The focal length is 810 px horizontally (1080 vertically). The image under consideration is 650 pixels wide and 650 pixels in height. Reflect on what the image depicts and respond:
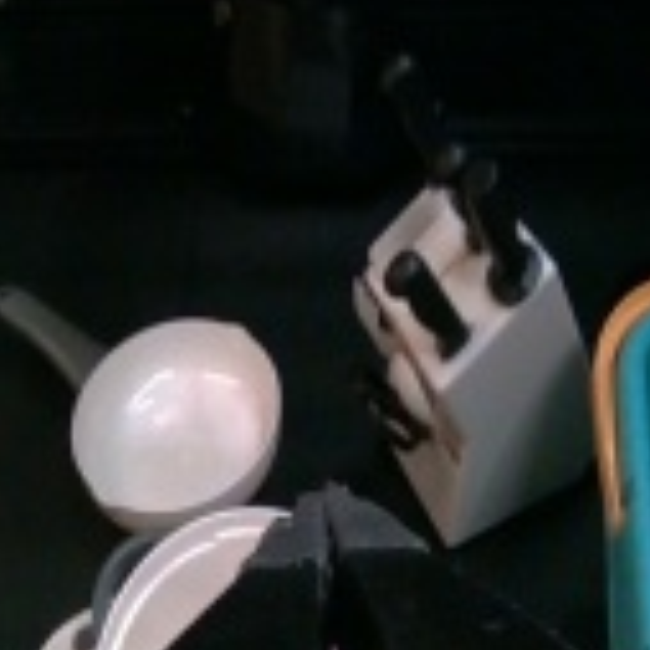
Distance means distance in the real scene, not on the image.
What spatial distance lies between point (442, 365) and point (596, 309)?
242mm

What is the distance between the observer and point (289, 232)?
0.600 meters

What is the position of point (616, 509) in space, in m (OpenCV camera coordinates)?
(0.111, 0.053, 0.306)

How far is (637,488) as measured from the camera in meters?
0.302

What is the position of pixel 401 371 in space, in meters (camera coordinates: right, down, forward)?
(0.035, 0.016, 0.370)

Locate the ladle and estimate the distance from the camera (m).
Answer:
(181, 406), 0.475 m

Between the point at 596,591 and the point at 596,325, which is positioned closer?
the point at 596,591

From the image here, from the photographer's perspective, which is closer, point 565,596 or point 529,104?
point 565,596

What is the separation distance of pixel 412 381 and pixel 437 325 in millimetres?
30

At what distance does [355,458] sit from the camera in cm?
46.4

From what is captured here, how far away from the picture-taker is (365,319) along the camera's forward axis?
414 mm

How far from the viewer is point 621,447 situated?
0.319 metres

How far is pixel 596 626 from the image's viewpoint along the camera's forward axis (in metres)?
0.402

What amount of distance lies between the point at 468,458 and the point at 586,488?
0.104m

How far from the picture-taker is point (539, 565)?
42.3 centimetres

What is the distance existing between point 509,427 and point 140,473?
0.654 feet

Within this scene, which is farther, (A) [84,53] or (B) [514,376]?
(A) [84,53]

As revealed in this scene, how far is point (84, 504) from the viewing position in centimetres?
43.5
